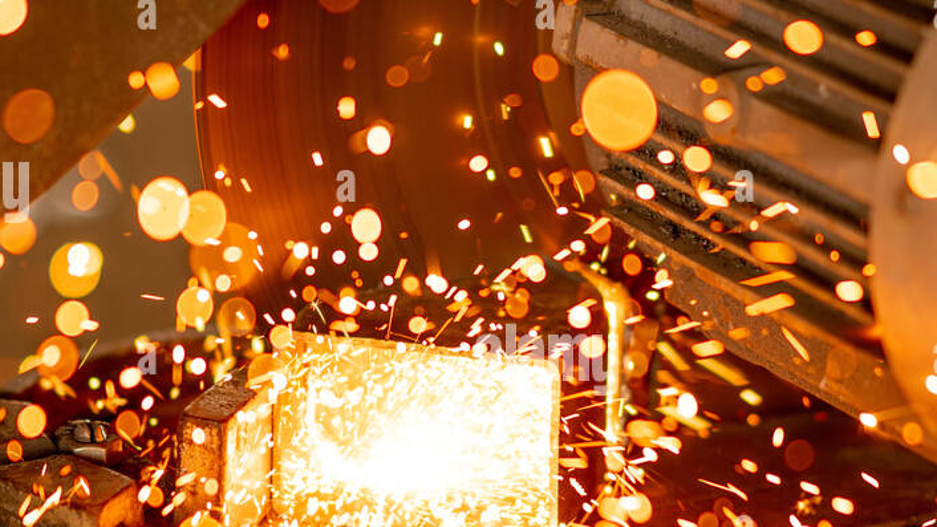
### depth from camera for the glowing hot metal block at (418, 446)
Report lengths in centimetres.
113 cm

